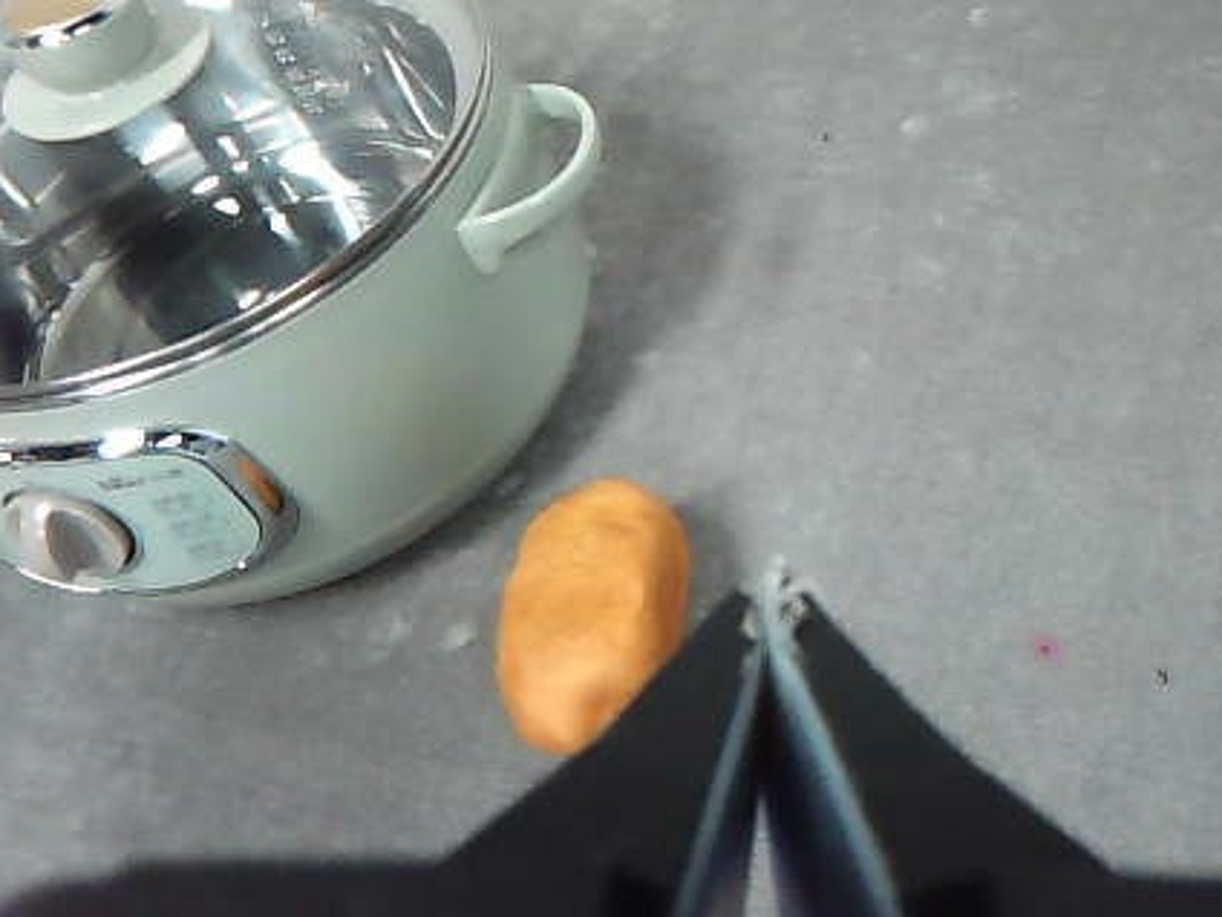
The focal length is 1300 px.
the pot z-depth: 55.4 centimeters
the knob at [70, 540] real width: 3.8 centimeters
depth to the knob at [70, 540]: 41.0 centimeters
